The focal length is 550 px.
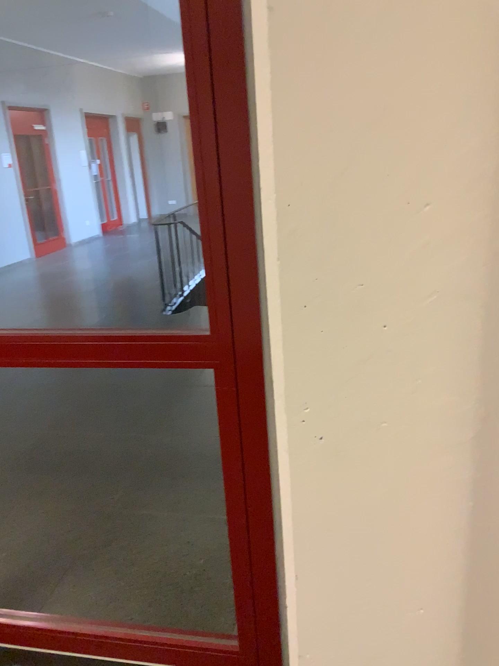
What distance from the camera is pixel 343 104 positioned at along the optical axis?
1.87ft

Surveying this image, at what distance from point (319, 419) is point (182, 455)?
2.38m

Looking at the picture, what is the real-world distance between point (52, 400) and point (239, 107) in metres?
3.00

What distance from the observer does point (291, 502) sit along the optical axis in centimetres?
74

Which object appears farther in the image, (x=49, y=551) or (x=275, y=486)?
(x=49, y=551)

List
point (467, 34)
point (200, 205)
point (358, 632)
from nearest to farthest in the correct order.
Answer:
point (467, 34)
point (358, 632)
point (200, 205)

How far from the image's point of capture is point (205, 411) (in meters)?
3.46

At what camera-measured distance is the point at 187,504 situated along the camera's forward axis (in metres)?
2.52

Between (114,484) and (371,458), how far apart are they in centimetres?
227

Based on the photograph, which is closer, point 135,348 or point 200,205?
point 200,205

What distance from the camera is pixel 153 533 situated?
7.69 ft

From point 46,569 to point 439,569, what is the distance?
190 centimetres

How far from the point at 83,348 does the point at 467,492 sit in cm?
104

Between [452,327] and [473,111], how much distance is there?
227 millimetres

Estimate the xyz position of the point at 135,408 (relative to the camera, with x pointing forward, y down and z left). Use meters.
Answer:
(3.51, 0.53, 0.72)

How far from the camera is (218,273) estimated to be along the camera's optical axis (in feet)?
4.26

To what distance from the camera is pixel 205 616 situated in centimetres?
189

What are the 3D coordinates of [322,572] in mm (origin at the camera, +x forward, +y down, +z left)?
(760, 339, -102)

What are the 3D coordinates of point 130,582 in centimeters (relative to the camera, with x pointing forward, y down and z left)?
(208, 97, 45)

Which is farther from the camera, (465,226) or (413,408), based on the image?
(413,408)

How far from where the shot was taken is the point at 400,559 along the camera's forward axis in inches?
28.8

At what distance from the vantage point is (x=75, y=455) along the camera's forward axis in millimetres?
3004

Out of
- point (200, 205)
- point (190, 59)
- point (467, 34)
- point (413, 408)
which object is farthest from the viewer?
point (200, 205)
